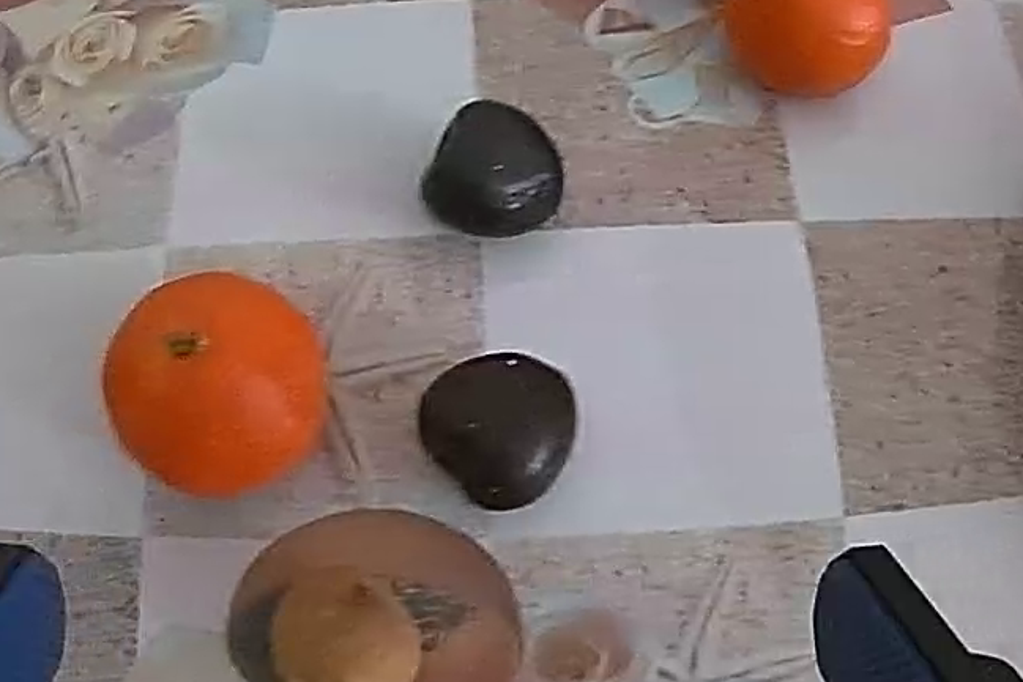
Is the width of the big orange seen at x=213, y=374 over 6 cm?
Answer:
no
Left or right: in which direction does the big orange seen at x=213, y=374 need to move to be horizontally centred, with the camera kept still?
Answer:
right
